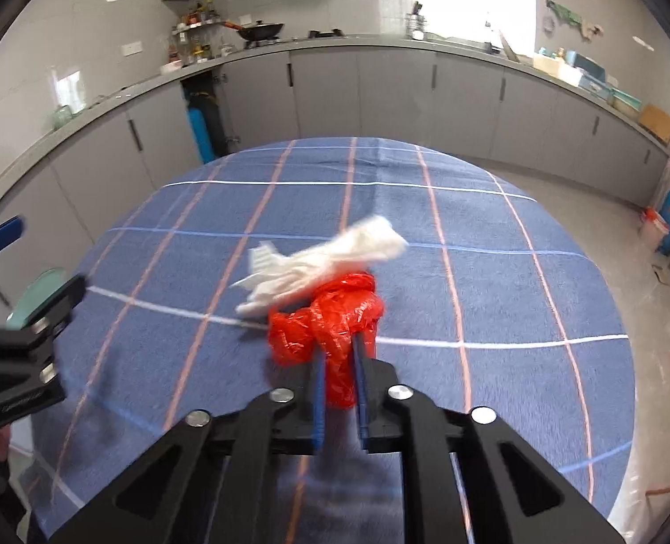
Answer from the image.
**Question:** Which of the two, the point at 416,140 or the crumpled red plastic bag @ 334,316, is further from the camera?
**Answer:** The point at 416,140

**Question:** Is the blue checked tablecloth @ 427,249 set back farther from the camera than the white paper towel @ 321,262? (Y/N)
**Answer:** Y

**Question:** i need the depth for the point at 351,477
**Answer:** 11.4 centimetres

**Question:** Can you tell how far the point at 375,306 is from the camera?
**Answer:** 13.6 centimetres

